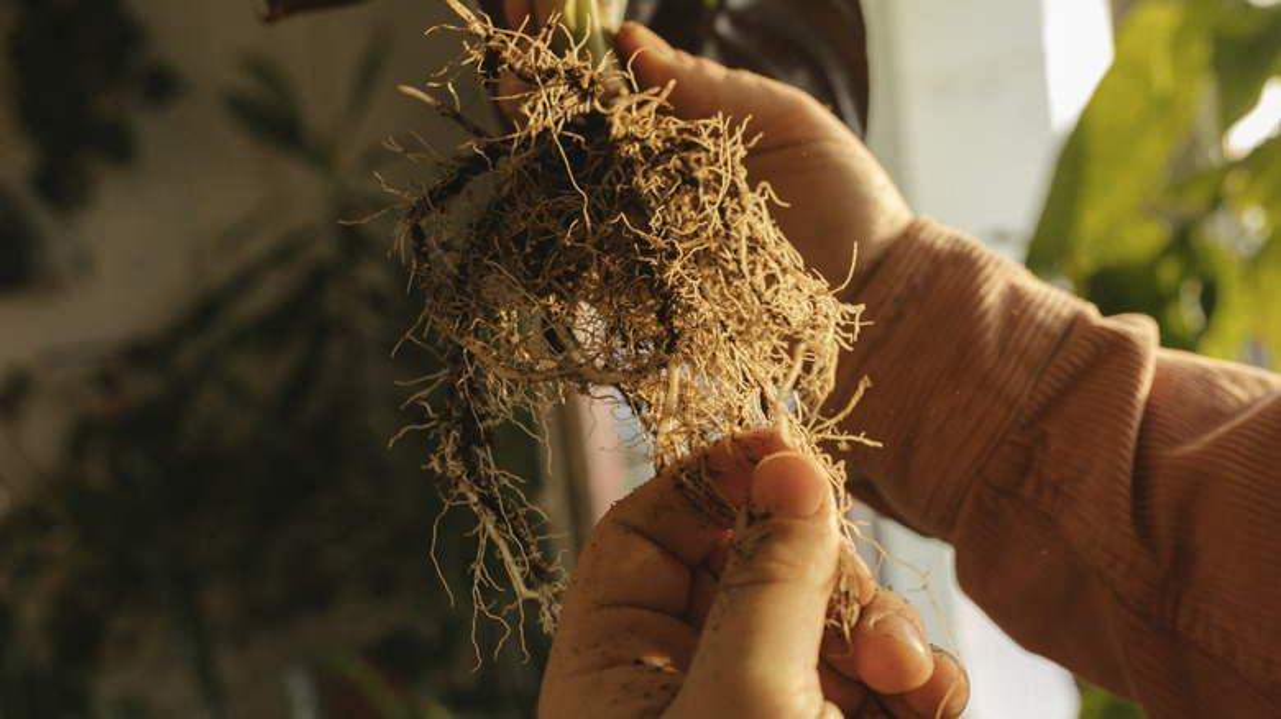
Along the camera's viewing axis, the ribbed fabric cuff is 25.0 cm out.
